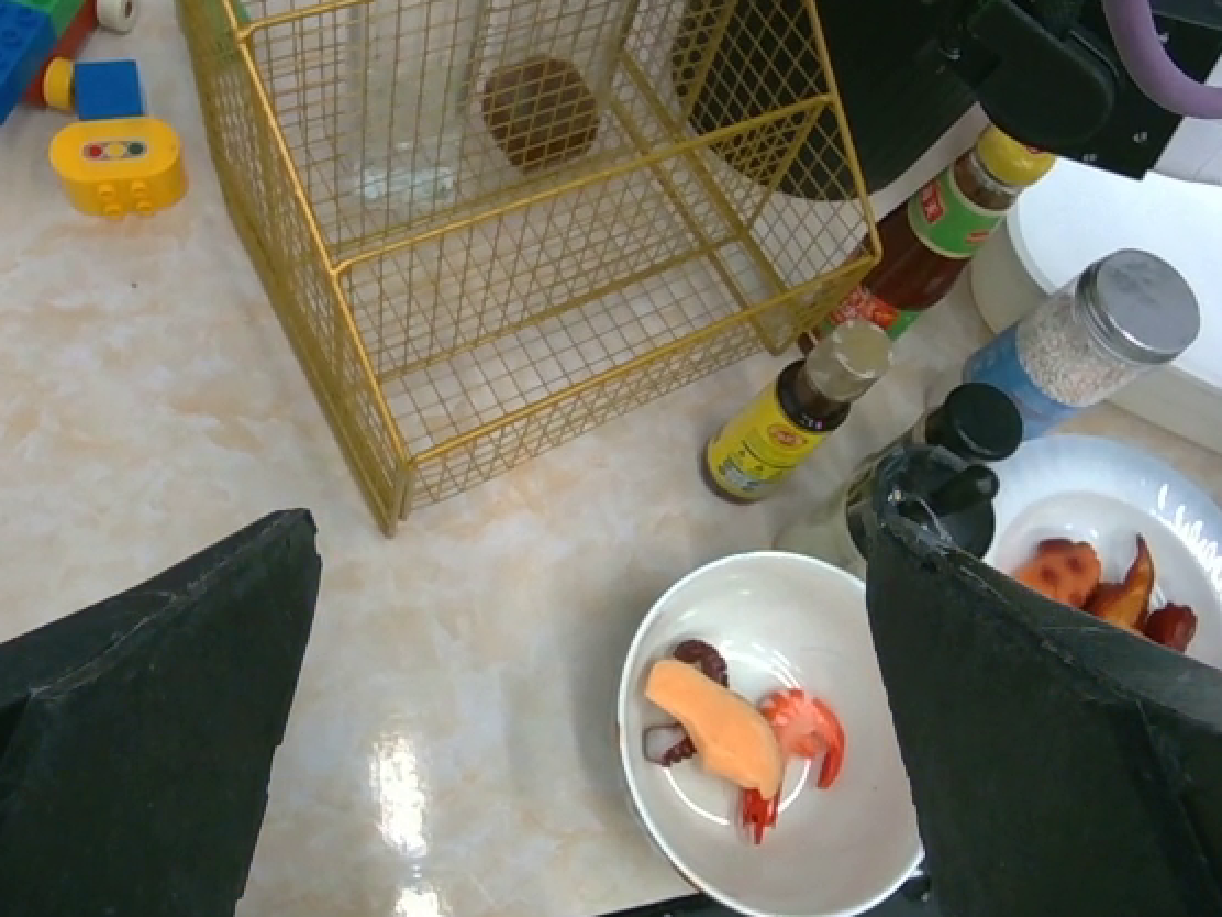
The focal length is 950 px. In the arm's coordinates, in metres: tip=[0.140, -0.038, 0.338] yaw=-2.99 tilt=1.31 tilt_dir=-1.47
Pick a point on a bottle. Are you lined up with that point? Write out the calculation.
Bottle: at (796, 412)
Spot straight below the gripper: (434, 749)
Error right in the image ~ 0.147 m
Error up in the image ~ 0.138 m
Image right, in the arm's axes = (cos(yaw), sin(yaw)) = (cos(-2.99), sin(-2.99)) = (-0.989, -0.151)
Image up, in the arm's axes = (-sin(yaw), cos(yaw)) = (0.151, -0.989)
Move = error right * image right + error up * image up = 0.147 * (-0.989, -0.151) + 0.138 * (0.151, -0.989) = (-0.125, -0.159) m
New position = tip + move = (0.140, -0.038) + (-0.125, -0.159) = (0.015, -0.197) m
Length of the move = sqrt((-0.125)**2 + (-0.159)**2) = 0.202 m
Lined up (within 0.02 m)? 0.202 >= 0.02, so no
